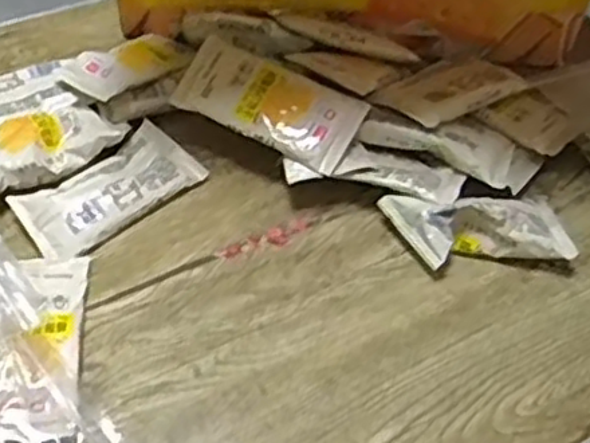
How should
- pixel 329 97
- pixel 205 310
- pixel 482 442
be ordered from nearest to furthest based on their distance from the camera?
pixel 482 442
pixel 205 310
pixel 329 97

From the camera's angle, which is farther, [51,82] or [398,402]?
[51,82]

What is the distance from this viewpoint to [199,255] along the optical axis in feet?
1.933

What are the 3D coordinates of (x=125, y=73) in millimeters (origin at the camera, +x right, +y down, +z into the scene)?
(-133, -116, 644)

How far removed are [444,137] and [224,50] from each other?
0.181 metres

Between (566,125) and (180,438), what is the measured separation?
0.377m

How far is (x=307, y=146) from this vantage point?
60.7 centimetres

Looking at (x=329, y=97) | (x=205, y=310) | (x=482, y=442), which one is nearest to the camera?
(x=482, y=442)

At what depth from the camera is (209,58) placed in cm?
63.8

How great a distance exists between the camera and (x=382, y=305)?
567mm

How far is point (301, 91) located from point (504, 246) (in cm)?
18.8

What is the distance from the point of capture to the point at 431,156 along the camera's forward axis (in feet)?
2.090

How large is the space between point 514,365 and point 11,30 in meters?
0.516

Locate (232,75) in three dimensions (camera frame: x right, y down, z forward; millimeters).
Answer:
(-48, -111, 629)

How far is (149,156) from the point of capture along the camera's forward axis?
62.1 centimetres

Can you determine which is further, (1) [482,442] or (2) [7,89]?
(2) [7,89]

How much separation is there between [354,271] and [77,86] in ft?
0.858

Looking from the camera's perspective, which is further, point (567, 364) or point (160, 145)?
point (160, 145)

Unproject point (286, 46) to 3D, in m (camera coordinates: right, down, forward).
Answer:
(-0.007, -0.144, 0.680)

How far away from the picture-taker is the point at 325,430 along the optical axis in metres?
0.507

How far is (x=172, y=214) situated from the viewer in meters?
0.606

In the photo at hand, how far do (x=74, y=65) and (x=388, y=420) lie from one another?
381 millimetres

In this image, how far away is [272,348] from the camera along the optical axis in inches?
21.28
